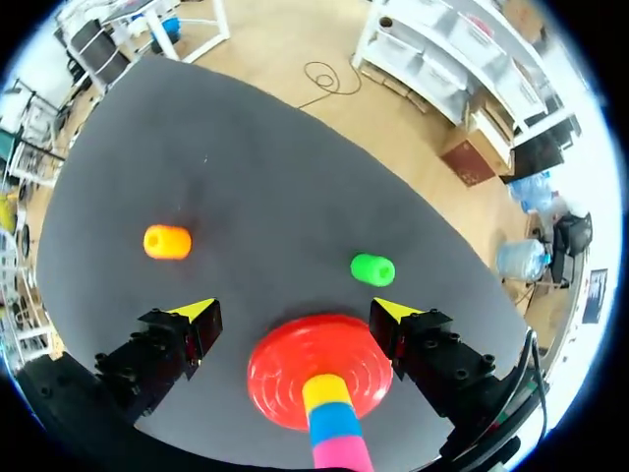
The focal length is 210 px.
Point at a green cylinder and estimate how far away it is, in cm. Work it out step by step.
Location: (371, 269)
Opposite edges: (369, 283), (376, 255)
Span in the image = √((376 − 369)² + (283 − 255)²) = 29 px
Real span ≈ 2.6 cm
Depth = focal length × real span / span in the image = 210 × 2.6 / 29 = 18.8 cm
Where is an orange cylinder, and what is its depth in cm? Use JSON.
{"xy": [164, 241], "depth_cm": 16.3}
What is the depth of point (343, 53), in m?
1.120
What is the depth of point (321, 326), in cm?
19.0
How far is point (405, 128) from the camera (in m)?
1.064
